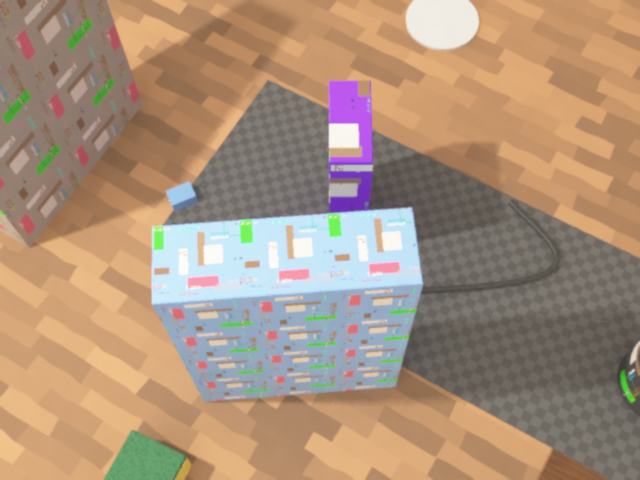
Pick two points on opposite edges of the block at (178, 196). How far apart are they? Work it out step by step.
Actual size ≈ 2.6 cm
Edge pixels: (170, 200), (193, 191)
Apparent size = √((193 − 170)² + (200 − 191)²) = 25 px
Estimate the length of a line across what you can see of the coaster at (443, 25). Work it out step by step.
Actual size ≈ 8.3 cm
Edge pixels: (406, 25), (477, 25)
Apparent size = 477 − 406 = 71 px
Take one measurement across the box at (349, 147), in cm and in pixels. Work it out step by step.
Actual size ≈ 3.7 cm
Edge pixels: (329, 147), (372, 147)
Apparent size = 372 − 329 = 43 px
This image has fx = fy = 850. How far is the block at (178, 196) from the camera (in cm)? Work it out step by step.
Distance from the camera = focal length × actual size ÷ apparent size = 850 × 2.6 ÷ 25 = 88.4 cm
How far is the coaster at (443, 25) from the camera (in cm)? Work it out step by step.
Distance from the camera = focal length × actual size ÷ apparent size = 850 × 8.3 ÷ 71 = 99.4 cm
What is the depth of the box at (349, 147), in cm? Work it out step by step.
Distance from the camera = focal length × actual size ÷ apparent size = 850 × 3.7 ÷ 43 = 73.1 cm
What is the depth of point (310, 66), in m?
0.982
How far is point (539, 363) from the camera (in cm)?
83.0
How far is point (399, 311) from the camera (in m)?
0.627
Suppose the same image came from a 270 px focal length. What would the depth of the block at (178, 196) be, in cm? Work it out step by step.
Distance from the camera = focal length × actual size ÷ apparent size = 270 × 2.6 ÷ 25 = 28.1 cm
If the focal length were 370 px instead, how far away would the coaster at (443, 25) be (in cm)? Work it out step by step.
Distance from the camera = focal length × actual size ÷ apparent size = 370 × 8.3 ÷ 71 = 43.3 cm
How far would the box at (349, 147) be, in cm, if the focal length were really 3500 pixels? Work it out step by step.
Distance from the camera = focal length × actual size ÷ apparent size = 3500 × 3.7 ÷ 43 = 301.2 cm
